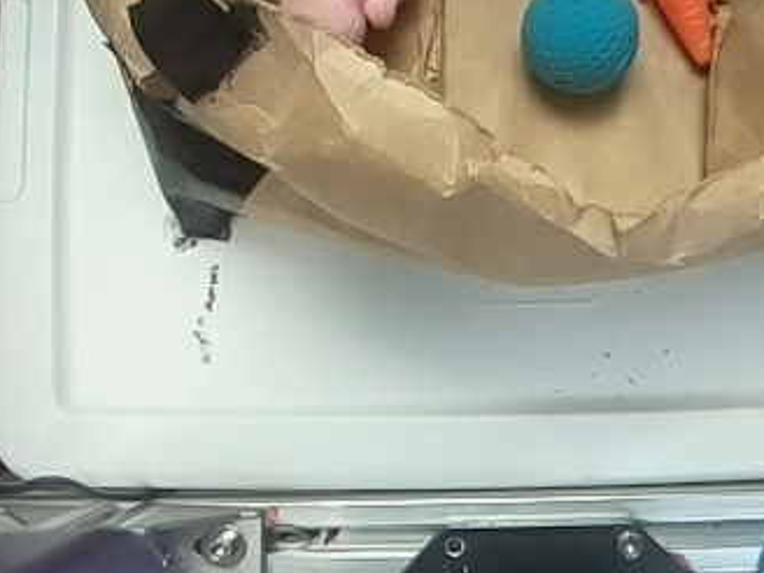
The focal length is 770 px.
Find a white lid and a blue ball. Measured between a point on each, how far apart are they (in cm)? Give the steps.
White lid: pixel (553, 366), depth ≈ 28.2 cm
Blue ball: pixel (576, 31), depth ≈ 26.0 cm
Gap in the image plane ≈ 11.6 cm
Depth gap = 28.2 - 26.0 = 2.2 cm
Distance = √(gap in the image plane² + depth gap²) = √(11.6² + 2.2²) = 11.8 cm
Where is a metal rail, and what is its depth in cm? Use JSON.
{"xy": [711, 525], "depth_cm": 27.7}
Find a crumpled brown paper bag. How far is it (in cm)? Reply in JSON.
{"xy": [504, 201], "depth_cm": 15.9}
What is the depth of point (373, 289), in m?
0.285
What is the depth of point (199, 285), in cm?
28.6
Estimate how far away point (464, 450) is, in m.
0.280
